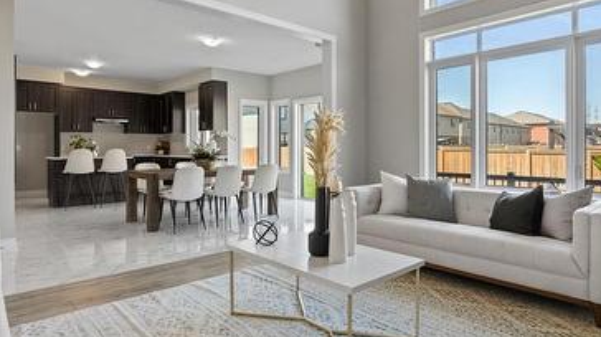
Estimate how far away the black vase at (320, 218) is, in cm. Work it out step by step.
Opposite edges: (320, 186), (318, 257)
True span ≈ 40.7 cm
Span in the image = √((320 − 318)² + (257 − 186)²) = 71 px
Focal length ≈ 400 px
Depth = focal length × true span ÷ span in the image = 400 × 40.7 ÷ 71 = 229.3 cm
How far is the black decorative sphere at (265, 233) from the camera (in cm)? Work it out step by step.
Opposite edges: (265, 217), (265, 246)
True span ≈ 18.8 cm
Span in the image = 246 − 217 = 29 px
Depth = focal length × true span ÷ span in the image = 400 × 18.8 ÷ 29 = 259.3 cm
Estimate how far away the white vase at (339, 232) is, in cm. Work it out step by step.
Opposite edges: (338, 194), (337, 262)
True span ≈ 37.1 cm
Span in the image = √((338 − 337)² + (262 − 194)²) = 68 px
Depth = focal length × true span ÷ span in the image = 400 × 37.1 ÷ 68 = 218.2 cm
